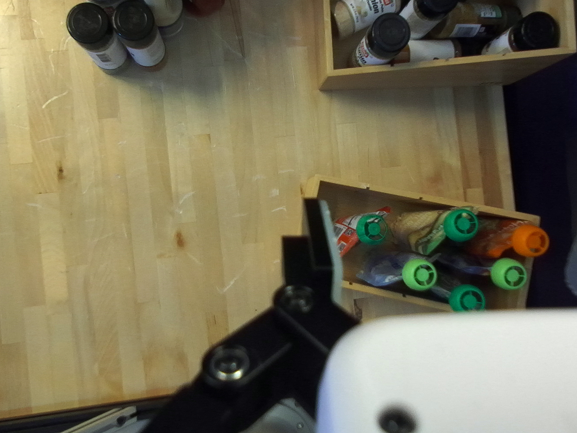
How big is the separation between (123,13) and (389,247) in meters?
0.412

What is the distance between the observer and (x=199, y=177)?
58.8 centimetres

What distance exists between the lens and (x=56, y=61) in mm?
564

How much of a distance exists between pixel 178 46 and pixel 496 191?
0.475 meters

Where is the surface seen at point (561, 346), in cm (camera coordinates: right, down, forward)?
(4.9, 2.3, 8.4)

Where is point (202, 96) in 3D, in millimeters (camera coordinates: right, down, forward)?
(-113, -158, 588)

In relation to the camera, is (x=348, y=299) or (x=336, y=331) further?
(x=348, y=299)

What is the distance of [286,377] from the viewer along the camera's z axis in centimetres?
11.3

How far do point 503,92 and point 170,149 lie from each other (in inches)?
18.37

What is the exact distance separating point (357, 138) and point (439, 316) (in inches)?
21.16

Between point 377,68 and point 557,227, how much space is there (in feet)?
1.516

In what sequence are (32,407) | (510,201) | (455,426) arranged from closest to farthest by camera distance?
(455,426)
(32,407)
(510,201)

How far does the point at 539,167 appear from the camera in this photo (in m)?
0.807

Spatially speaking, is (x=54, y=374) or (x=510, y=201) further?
(x=510, y=201)

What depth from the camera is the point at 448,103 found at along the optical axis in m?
0.629

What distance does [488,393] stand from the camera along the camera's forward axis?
7.4 centimetres

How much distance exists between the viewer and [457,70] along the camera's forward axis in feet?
1.822

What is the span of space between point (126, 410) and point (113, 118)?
36.6 cm

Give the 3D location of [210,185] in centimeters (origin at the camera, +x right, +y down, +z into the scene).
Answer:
(-10.2, -4.1, 59.0)

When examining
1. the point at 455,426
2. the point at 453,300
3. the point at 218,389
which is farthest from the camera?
the point at 453,300

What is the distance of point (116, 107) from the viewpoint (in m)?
0.574

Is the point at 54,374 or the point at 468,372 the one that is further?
the point at 54,374

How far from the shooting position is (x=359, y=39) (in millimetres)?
602
